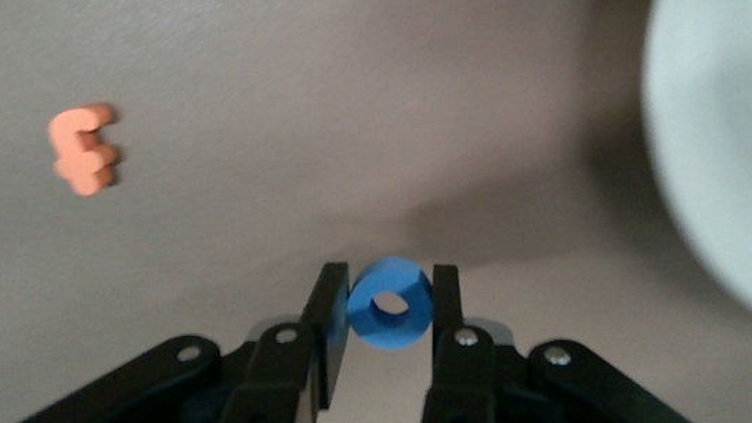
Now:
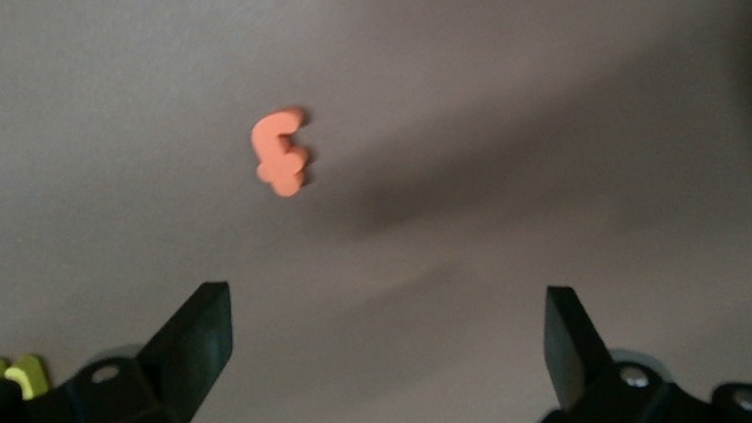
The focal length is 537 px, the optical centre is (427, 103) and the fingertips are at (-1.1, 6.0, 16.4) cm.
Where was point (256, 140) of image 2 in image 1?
[54, 133]
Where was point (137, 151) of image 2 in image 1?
out of view
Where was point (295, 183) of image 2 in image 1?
[93, 182]
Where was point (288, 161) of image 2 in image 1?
[86, 158]
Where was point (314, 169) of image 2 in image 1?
[120, 170]
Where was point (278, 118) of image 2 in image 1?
[79, 113]
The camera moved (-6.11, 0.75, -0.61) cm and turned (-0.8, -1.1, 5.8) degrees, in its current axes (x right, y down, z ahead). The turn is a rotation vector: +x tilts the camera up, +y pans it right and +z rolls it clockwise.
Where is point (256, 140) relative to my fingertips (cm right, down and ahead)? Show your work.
Match in image 1: (54, 133)
Lens distortion: small
Without the rotation = (54, 133) rotated by (0.8, 1.1, -5.8) degrees = (74, 162)
Parallax in x = 74 - 256 = -182 px
Pixels from centre = 74 - 427 = -353 px
Depth = (focal length * move right - pixels from centre * move ahead) / parallax = (537 * (-6.11) - (-353) * (-0.61)) / (-182) = (-3281.07 - 215.33) / (-182) = -3496.4 / (-182) = 19.2 cm
Right of the camera = (x - centre x) * depth / focal length = (256 - 427) * 19.2 / 537 = -6.1 cm
Down from the camera = (y - centre y) * depth / focal length = (140 - 103) * 19.2 / 537 = 1.3 cm
Offset = (right, down, depth) - fingertips = (-6.1, 1.3, 19.2) - (-1.1, 6.0, 16.4) = (-5.0, -4.7, 2.8) cm
If I closed now, would that point be between the fingertips? no
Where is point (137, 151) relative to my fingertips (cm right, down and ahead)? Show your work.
Match in image 1: out of view, so can't triangulate
Depth by eye: about 19.9 cm
Right of the camera: about -10.9 cm
Down from the camera: about 1.8 cm
Offset = (right, down, depth) - fingertips = (-10.9, 1.8, 19.9) - (-1.1, 6.0, 16.4) = (-9.8, -4.2, 3.5) cm
If I closed now, would that point be between the fingertips? no
